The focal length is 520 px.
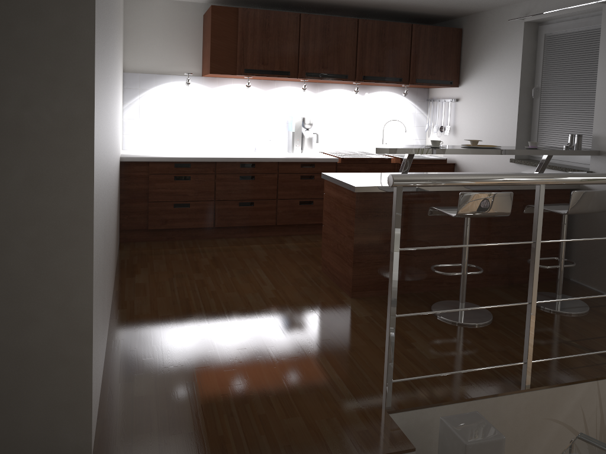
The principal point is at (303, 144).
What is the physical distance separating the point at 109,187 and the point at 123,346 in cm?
86

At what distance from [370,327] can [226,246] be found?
197 cm

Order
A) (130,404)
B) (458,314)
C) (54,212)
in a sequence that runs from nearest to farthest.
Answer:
(54,212)
(130,404)
(458,314)

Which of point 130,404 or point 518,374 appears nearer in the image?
point 130,404

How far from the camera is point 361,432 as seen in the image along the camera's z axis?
83.6 inches

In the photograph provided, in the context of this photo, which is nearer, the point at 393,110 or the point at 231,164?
the point at 231,164

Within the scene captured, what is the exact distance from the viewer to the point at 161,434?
206 cm

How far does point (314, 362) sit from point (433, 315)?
1039mm

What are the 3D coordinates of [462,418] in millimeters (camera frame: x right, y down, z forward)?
(677, 1167, 2199)

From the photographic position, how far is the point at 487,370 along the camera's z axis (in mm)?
2674

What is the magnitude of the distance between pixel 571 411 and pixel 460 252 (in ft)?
4.47

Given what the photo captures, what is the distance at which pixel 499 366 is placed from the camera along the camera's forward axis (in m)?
2.48

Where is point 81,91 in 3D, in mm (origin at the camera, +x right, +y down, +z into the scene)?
(-767, -181, 1793)

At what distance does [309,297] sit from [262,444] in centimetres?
158

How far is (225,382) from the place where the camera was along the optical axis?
2465 millimetres

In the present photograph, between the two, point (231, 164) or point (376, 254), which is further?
point (231, 164)

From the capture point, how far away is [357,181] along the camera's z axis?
3746mm

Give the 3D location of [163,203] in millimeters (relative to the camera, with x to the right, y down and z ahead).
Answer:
(-1301, 553, 4817)

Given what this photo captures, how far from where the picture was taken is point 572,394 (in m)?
2.60

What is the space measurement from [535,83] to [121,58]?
3.79m

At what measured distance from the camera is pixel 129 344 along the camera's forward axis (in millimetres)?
2800

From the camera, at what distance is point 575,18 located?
438 cm

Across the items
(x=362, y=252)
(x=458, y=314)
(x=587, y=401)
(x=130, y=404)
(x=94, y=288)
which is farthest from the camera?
(x=362, y=252)
